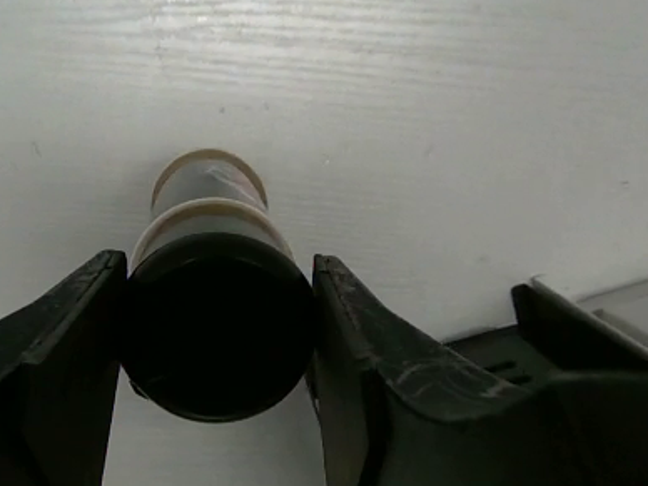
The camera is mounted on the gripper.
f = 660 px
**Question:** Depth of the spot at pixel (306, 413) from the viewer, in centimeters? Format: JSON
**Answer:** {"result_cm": 30.7}

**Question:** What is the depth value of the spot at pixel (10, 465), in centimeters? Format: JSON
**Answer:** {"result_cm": 7.4}

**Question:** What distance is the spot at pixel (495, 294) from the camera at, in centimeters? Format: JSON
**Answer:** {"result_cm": 30.9}

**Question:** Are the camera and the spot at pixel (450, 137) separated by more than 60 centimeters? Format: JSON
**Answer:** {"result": false}

